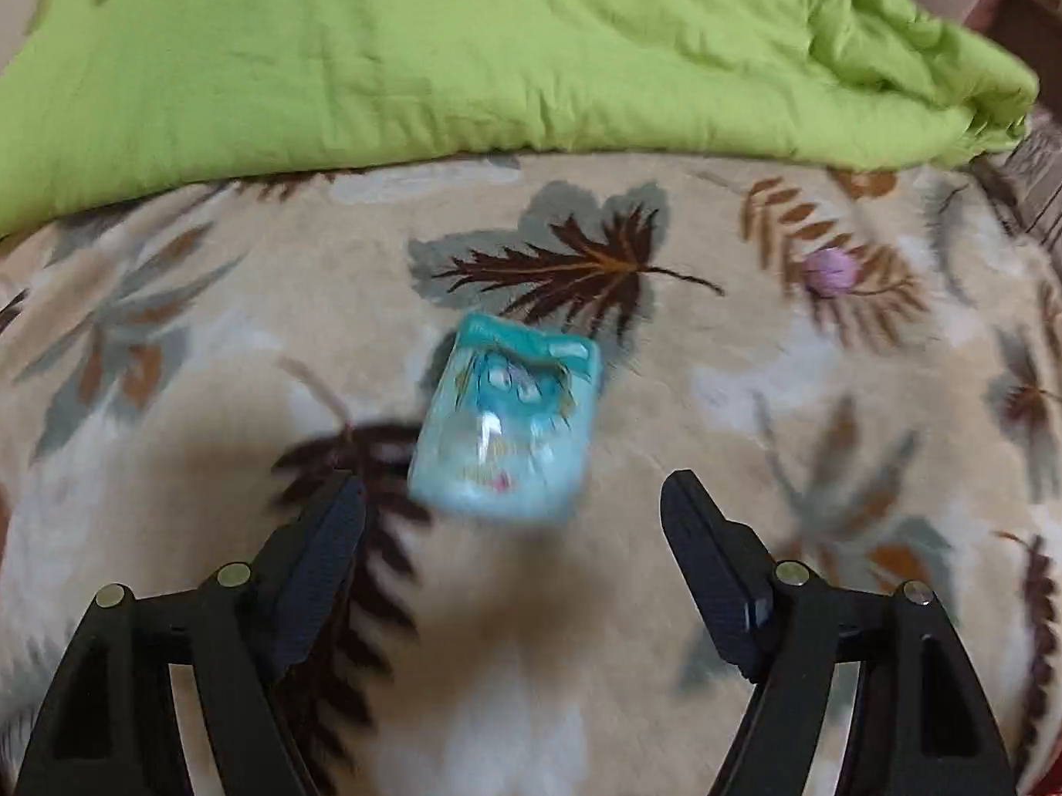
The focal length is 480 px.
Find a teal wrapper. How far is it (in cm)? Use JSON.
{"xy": [507, 429], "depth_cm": 15.2}
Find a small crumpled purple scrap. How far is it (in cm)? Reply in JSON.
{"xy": [829, 271], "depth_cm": 21.4}
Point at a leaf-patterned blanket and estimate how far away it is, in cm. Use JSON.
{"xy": [866, 456], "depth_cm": 17.1}
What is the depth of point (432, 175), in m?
0.267
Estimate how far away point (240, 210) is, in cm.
24.1
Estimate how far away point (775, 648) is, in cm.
5.9
